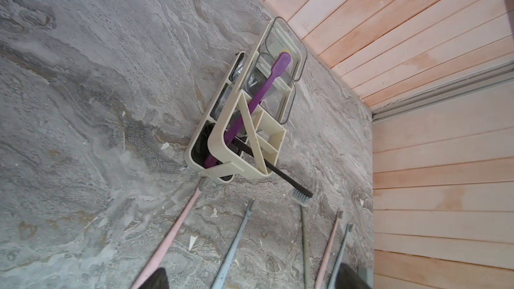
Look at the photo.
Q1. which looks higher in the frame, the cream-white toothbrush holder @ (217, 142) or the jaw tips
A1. the cream-white toothbrush holder @ (217, 142)

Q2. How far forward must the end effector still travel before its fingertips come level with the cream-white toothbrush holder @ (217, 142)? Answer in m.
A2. about 0.140 meters

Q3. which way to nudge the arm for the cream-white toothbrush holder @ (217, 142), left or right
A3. left

